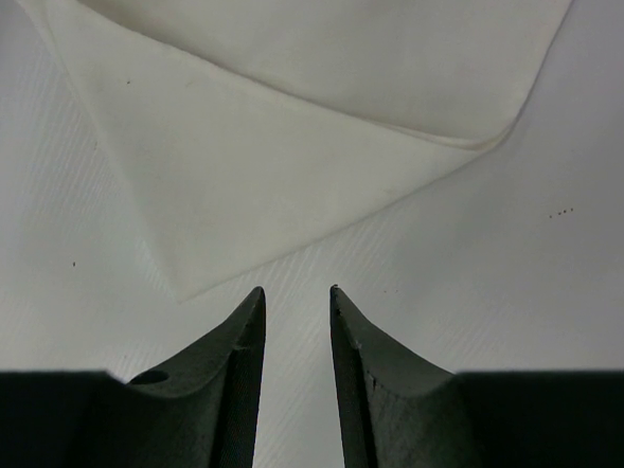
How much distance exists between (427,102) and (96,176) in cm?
23.3

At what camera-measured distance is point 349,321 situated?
0.111 m

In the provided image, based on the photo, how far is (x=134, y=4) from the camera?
26.4 cm

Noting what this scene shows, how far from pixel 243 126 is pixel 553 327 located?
0.788 ft

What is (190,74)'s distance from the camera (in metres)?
0.268

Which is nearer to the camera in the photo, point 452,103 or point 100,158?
point 452,103

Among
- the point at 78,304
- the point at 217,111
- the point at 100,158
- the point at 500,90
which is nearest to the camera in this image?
the point at 500,90

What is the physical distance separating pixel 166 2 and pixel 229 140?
0.095 metres

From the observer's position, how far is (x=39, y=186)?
0.998 ft

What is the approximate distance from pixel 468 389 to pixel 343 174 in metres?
0.237

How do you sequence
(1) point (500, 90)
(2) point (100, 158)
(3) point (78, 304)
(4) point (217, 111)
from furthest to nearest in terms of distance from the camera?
1. (3) point (78, 304)
2. (2) point (100, 158)
3. (4) point (217, 111)
4. (1) point (500, 90)

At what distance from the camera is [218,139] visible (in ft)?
0.902

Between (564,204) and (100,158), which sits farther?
(100,158)

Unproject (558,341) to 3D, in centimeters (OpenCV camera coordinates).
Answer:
(16.0, 7.0, 27.1)

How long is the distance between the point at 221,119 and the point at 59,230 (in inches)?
6.17

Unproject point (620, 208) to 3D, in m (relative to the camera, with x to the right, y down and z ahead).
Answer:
(0.183, -0.016, 0.248)

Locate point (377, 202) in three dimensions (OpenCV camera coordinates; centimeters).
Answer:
(4.2, -2.0, 26.8)

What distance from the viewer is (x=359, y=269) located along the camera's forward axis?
28.0cm

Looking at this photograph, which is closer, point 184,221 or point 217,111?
point 217,111

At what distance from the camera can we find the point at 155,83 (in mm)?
273

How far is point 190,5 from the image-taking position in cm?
25.9

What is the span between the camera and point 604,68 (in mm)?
234

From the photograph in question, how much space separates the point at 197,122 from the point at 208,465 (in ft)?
0.813
